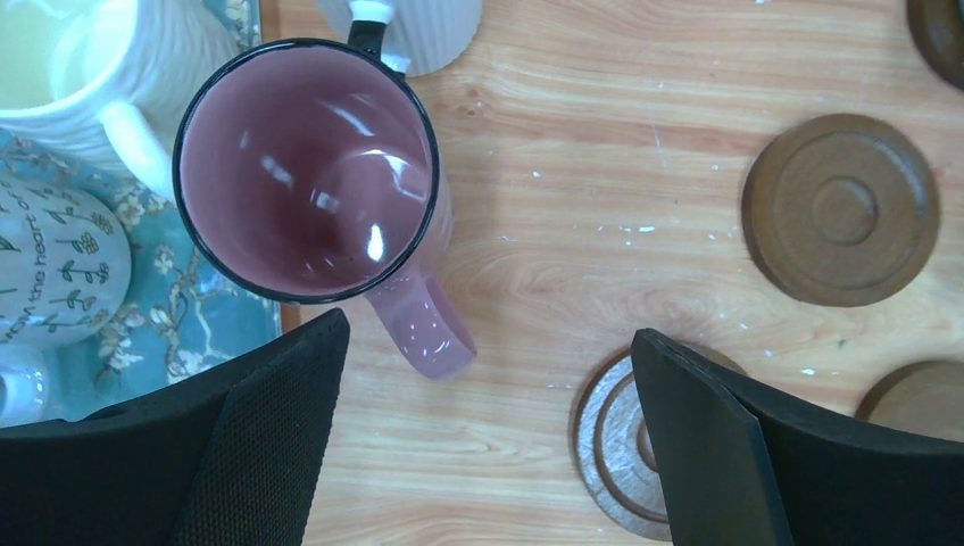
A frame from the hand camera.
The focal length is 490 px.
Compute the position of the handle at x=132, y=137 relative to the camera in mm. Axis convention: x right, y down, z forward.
(-142, -56, 192)
